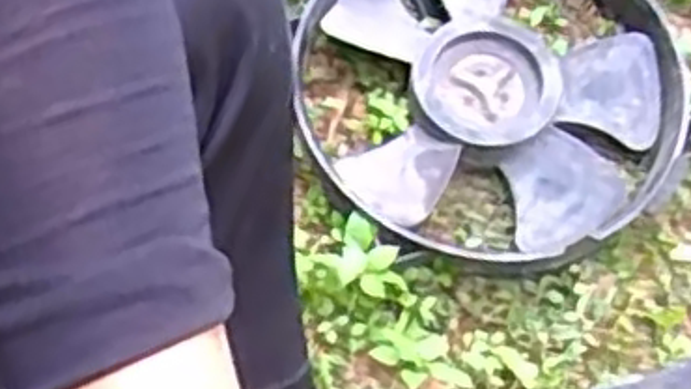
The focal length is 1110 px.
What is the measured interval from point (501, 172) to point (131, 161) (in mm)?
602

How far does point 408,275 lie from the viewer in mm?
796

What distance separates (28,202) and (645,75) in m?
0.66

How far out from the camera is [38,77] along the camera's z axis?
25.3 cm

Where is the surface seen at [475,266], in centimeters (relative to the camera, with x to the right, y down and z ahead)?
(9.2, 5.1, 79.3)

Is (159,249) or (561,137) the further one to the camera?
(561,137)

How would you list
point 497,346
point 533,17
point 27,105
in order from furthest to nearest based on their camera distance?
point 533,17 → point 497,346 → point 27,105

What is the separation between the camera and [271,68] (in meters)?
0.40

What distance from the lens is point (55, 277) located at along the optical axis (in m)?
0.26

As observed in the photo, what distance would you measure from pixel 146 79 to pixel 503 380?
56.2 centimetres

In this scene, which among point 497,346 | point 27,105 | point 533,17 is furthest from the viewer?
point 533,17

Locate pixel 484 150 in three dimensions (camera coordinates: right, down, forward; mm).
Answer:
(103, -33, 830)

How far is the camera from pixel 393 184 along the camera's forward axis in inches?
31.97

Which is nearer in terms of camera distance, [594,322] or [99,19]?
[99,19]

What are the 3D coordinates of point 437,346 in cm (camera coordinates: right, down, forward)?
(6.5, 10.7, 78.8)

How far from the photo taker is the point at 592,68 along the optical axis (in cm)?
84.5

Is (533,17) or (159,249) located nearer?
(159,249)

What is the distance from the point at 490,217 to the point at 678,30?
0.23 m

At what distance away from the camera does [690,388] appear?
79.3 centimetres

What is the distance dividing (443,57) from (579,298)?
20.6 cm

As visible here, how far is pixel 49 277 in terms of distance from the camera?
257 mm

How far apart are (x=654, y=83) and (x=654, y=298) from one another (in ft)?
0.53

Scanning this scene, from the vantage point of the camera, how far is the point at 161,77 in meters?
0.27
